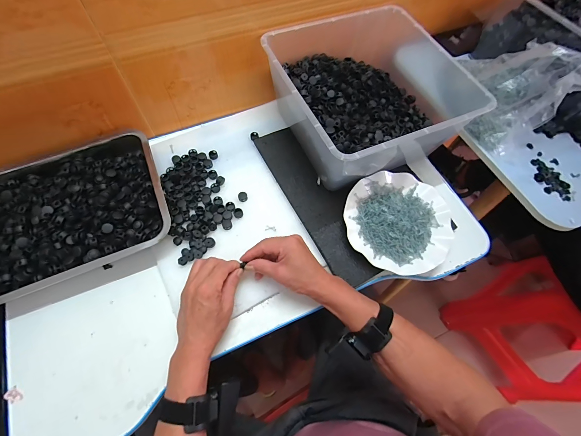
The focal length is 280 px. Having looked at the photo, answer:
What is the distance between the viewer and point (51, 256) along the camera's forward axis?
16.27 inches

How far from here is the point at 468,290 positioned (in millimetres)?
1137

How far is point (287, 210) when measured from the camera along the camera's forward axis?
515 millimetres

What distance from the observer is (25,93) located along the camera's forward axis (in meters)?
0.429

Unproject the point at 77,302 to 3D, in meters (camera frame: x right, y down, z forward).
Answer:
(-0.331, 0.131, 0.431)

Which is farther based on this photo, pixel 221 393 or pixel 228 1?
pixel 228 1

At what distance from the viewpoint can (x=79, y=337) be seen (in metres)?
0.417

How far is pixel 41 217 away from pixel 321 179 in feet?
1.517

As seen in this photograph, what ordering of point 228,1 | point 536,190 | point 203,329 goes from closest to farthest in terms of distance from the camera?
point 203,329
point 228,1
point 536,190

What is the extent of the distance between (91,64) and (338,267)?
50.5 centimetres

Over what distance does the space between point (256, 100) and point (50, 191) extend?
41.3 cm

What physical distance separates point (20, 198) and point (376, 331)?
0.610 m

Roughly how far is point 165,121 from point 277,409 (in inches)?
34.95

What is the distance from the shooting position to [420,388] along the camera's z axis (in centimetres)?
36.4

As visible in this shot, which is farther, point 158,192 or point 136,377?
point 158,192

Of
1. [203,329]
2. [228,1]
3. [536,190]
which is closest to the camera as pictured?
[203,329]

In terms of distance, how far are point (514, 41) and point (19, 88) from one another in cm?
90.0

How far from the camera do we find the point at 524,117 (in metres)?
0.508

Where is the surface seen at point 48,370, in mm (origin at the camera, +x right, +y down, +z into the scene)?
(-347, 218, 397)

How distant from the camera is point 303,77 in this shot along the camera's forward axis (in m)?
0.535

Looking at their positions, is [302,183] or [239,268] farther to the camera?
[302,183]

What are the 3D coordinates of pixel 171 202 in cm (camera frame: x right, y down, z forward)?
(-21.5, -2.9, 49.9)

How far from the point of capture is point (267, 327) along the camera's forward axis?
17.45 inches
